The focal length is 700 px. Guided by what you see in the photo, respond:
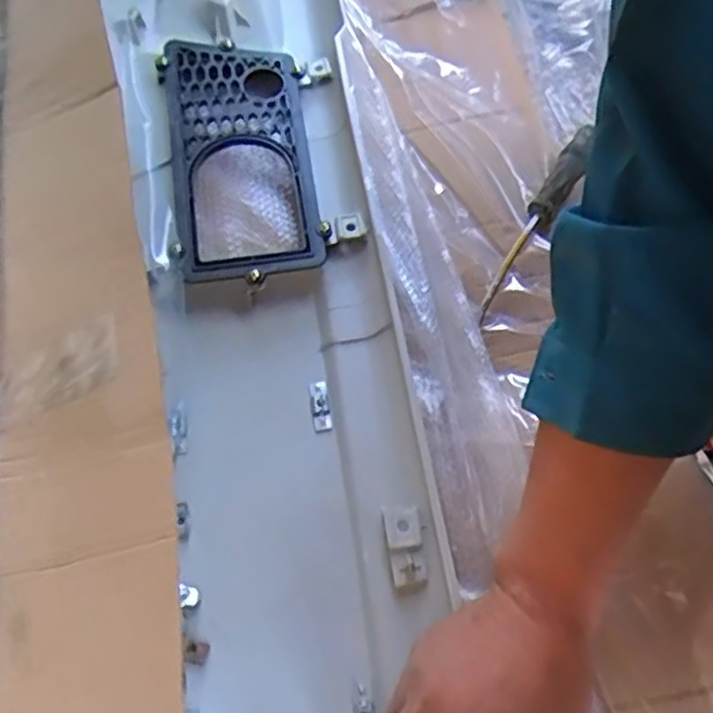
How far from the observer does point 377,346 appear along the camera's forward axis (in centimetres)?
57.1

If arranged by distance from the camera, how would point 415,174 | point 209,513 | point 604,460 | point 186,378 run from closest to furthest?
point 604,460
point 209,513
point 186,378
point 415,174

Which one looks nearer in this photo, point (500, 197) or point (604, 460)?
point (604, 460)

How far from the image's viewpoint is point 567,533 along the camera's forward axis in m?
0.387

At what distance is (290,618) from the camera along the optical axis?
496 millimetres

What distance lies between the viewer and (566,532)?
1.271 ft

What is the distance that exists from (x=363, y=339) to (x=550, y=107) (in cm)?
34.6

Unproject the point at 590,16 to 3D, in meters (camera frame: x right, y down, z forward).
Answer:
(0.259, -0.377, 0.778)

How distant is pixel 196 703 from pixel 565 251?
370 millimetres

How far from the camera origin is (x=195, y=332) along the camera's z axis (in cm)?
59.0

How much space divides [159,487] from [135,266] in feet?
0.535

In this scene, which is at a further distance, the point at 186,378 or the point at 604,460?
the point at 186,378

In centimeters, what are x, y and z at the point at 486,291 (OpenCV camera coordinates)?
(11.1, -5.6, 60.0)

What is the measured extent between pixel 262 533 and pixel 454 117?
1.426ft

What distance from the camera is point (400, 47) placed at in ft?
2.354

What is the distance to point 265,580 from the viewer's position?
0.500 metres

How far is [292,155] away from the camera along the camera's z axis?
0.625 m

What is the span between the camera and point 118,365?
467 millimetres

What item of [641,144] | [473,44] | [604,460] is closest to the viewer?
[641,144]

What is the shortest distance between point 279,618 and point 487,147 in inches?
18.44

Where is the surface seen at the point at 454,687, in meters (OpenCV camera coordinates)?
(0.054, 0.181, 0.384)

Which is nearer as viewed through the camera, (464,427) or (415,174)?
(464,427)

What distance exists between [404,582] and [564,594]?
0.125 meters
